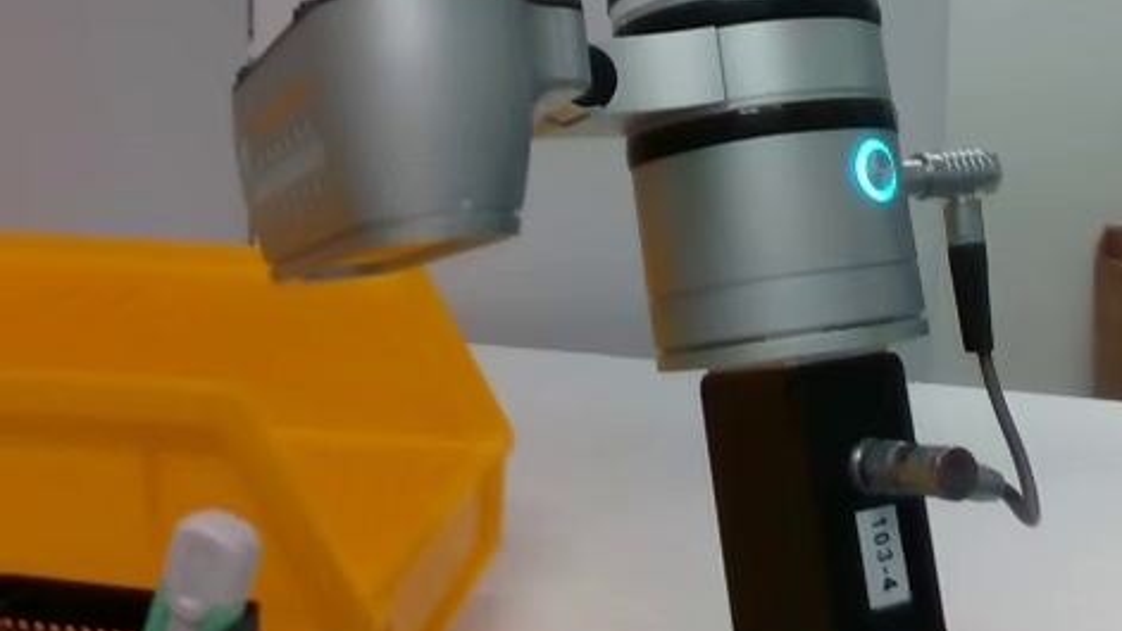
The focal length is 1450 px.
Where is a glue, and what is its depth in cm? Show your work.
Pixel: (198, 582)
Endpoints: (160, 582), (247, 609)
Size in the image = sqrt((247 - 160)^2 + (609 - 582)^2) = 91 px
Physical size: about 1.6 cm
Depth = focal length * physical size / size in the image = 1450 * 1.6 / 91 = 25.5 cm
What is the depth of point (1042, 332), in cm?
270.8
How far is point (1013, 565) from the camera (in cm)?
55.5
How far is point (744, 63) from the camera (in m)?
0.34
